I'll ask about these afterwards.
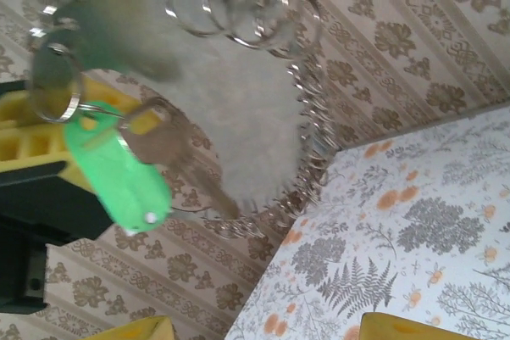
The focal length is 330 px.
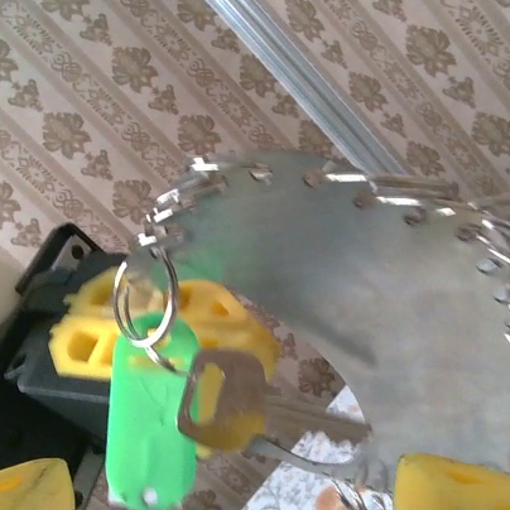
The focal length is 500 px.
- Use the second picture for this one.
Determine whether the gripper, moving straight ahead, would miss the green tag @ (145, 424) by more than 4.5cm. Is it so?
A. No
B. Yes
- A
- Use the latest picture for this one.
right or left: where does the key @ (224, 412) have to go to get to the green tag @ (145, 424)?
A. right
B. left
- B
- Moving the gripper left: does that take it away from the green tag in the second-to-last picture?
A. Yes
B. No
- B
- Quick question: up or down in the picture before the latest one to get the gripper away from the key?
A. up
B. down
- B
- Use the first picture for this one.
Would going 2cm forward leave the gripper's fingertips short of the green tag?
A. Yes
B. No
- A
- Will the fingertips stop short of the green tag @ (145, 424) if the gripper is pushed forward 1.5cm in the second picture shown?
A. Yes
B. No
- A
